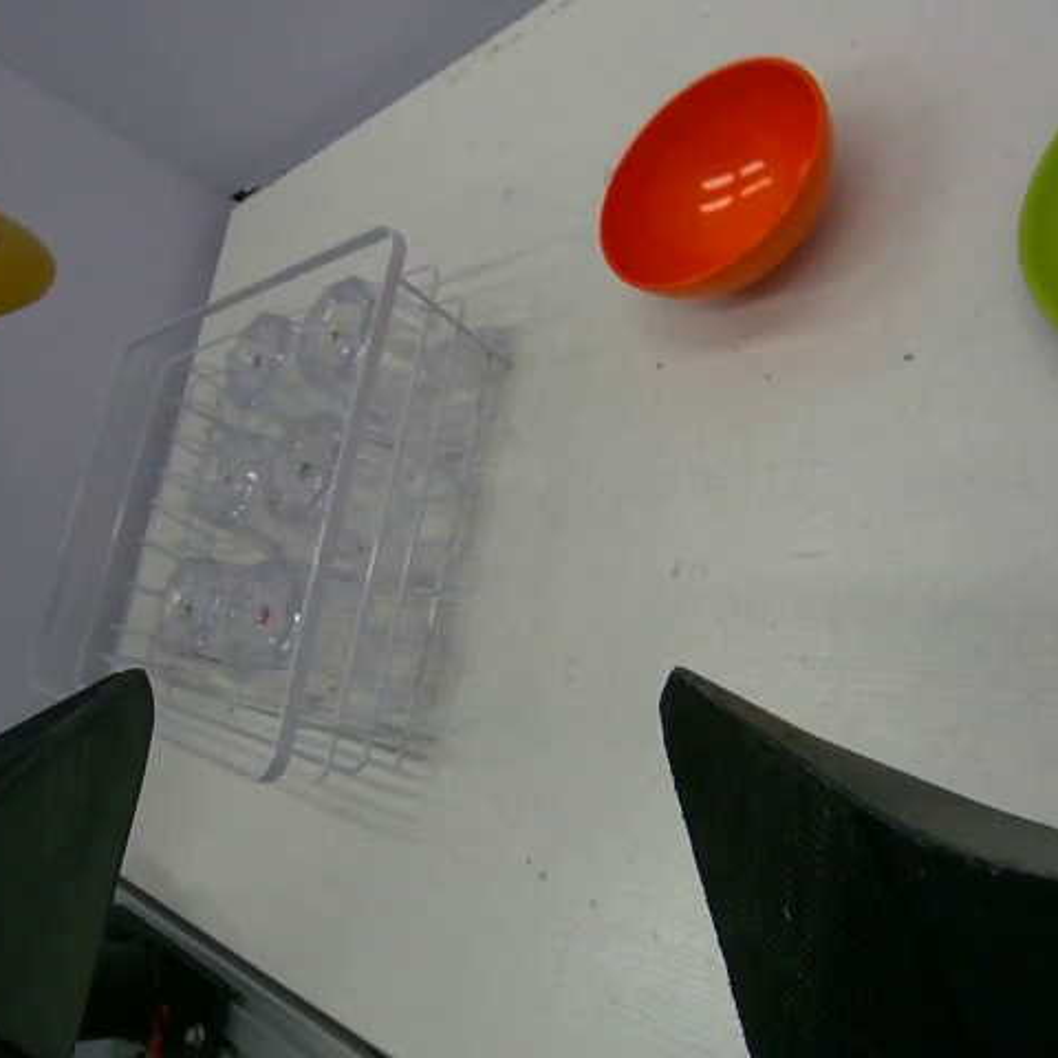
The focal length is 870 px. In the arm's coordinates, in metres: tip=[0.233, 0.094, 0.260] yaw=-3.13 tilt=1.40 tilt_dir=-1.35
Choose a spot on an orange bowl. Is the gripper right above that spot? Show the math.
Orange bowl: pixel (717, 188)
Spot straight below the gripper: (953, 789)
Gap right in the image ≈ -0.029 m
Gap up in the image ≈ 0.284 m
Image right, in the arm's axes = (cos(yaw), sin(yaw)) = (cos(-3.13), sin(-3.13)) = (-1.000, -0.012)
Image up, in the arm's axes = (-sin(yaw), cos(yaw)) = (0.012, -1.000)
Move = gap right × image right + gap up × image up = -0.029 × (-1.000, -0.012) + 0.284 × (0.012, -1.000) = (0.032, -0.284) m
Goal = tip + move = (0.233, 0.094) + (0.032, -0.284) = (0.265, -0.190) m
Distance to move = √(0.032² + (-0.284)²) = 0.286 m
Lined up (within 0.02 m)? 0.286 ≥ 0.02, so no
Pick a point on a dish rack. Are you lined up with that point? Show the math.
Dish rack: pixel (263, 541)
Spot straight below the gripper: (953, 789)
Gap right in the image ≈ -0.297 m
Gap up in the image ≈ 0.164 m
Image right, in the arm's axes = (cos(yaw), sin(yaw)) = (cos(-3.13), sin(-3.13)) = (-1.000, -0.012)
Image up, in the arm's axes = (-sin(yaw), cos(yaw)) = (0.012, -1.000)
Move = gap right × image right + gap up × image up = -0.297 × (-1.000, -0.012) + 0.164 × (0.012, -1.000) = (0.299, -0.160) m
Goal = tip + move = (0.233, 0.094) + (0.299, -0.160) = (0.532, -0.066) m
Distance to move = √(0.299² + (-0.160)²) = 0.339 m
Lined up (within 0.02 m)? 0.339 ≥ 0.02, so no
